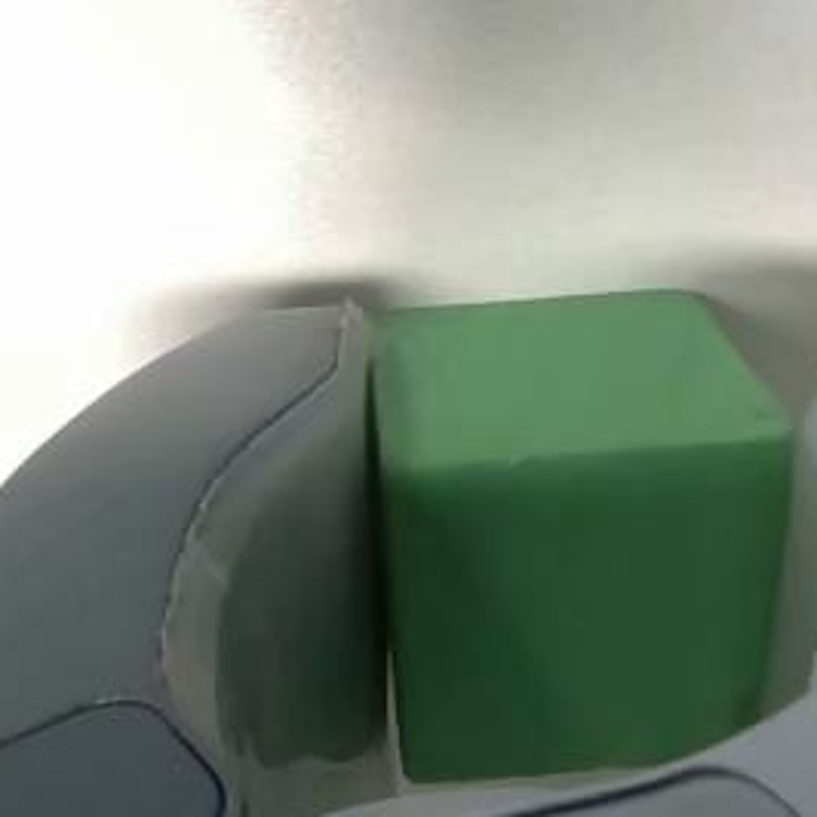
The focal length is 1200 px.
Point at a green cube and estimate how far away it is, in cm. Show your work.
Location: (585, 453)
Endpoints: (388, 548), (783, 519)
Size in the image = √((783 − 388)² + (548 − 519)²) = 396 px
Physical size ≈ 3.7 cm
Depth = focal length × physical size / size in the image = 1200 × 3.7 / 396 = 11.2 cm
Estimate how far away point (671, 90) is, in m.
0.137
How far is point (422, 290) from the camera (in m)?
0.147
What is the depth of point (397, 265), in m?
0.146
